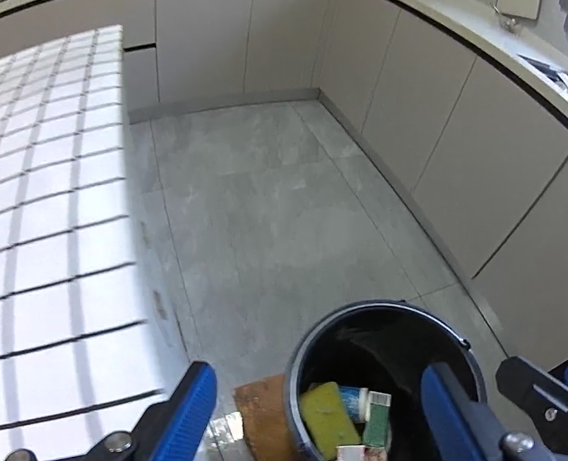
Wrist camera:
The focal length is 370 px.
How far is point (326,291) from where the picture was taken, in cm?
123.8 cm
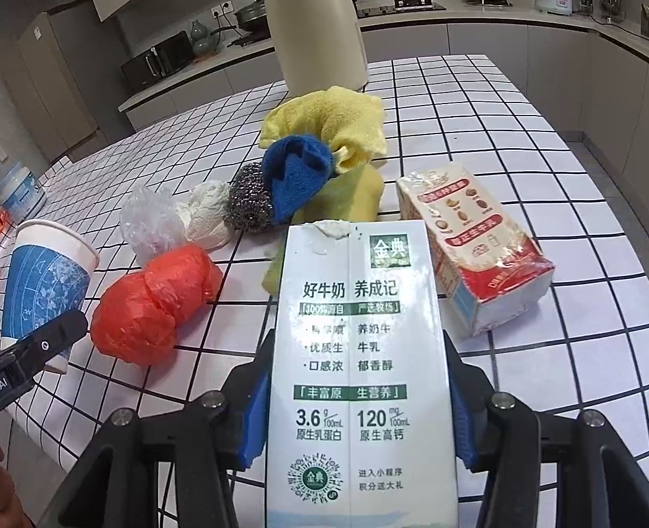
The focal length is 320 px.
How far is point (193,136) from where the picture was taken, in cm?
49.0 cm
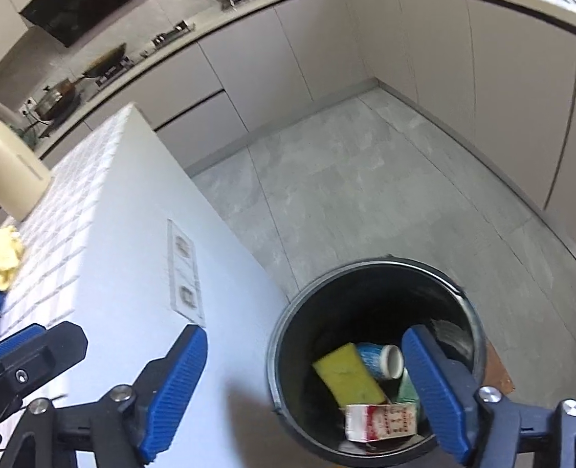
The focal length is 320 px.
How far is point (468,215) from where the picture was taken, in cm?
109.6 cm
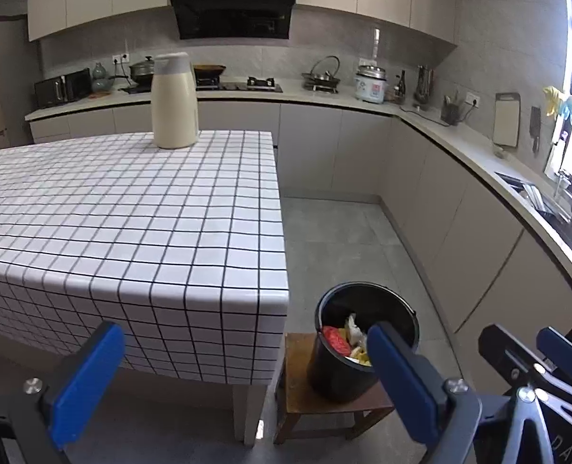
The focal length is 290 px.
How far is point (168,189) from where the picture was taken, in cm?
57.2 cm
